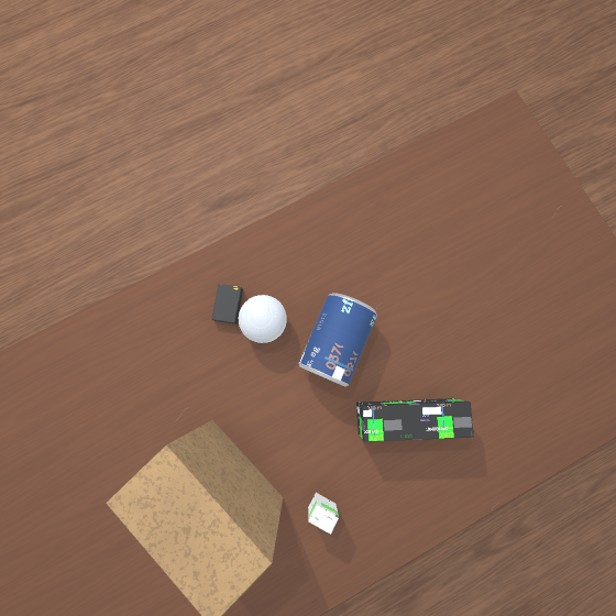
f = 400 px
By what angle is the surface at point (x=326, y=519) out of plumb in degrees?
89
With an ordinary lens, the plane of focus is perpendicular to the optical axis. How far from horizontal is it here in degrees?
9
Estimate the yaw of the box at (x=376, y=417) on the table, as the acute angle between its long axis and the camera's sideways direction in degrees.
2
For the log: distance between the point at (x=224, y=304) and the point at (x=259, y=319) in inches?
3.1
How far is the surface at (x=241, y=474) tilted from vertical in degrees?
0
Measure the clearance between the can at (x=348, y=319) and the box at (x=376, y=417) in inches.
1.2
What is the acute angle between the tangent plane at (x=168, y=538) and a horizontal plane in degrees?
0
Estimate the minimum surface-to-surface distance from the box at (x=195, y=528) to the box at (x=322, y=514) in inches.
1.5
